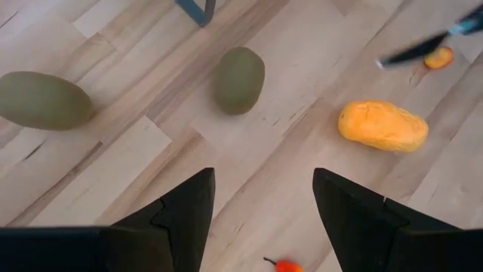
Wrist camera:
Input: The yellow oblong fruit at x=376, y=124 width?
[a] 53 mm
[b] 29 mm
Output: a
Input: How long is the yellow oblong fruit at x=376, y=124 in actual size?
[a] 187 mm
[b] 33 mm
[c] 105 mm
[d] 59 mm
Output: c
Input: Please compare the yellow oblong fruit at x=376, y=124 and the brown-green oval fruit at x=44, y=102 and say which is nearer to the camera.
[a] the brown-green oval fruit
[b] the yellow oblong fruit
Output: a
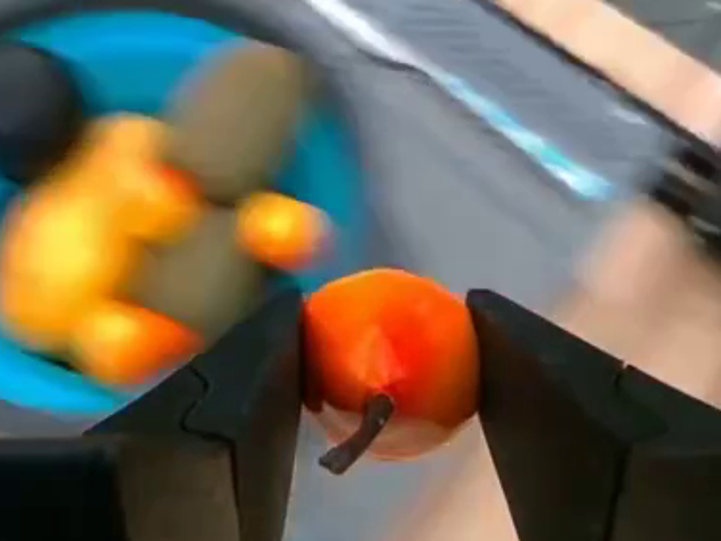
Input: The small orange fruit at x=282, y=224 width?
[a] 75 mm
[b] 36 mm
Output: b
